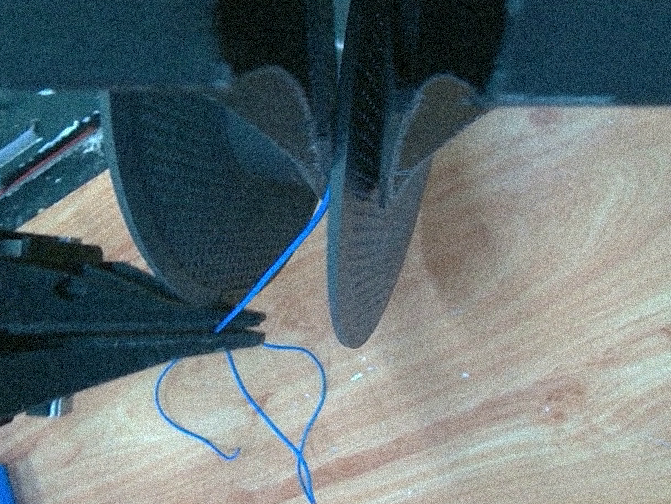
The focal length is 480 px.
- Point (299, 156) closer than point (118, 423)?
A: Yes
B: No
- A
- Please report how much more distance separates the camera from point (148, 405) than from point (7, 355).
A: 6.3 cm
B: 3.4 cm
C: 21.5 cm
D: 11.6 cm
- C
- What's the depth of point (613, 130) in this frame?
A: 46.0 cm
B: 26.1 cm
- B
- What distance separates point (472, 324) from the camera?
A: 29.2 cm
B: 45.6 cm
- A
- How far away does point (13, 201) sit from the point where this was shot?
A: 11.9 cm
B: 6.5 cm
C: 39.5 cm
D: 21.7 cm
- C
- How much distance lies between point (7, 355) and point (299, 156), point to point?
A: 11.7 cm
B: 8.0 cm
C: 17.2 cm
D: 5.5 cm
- A
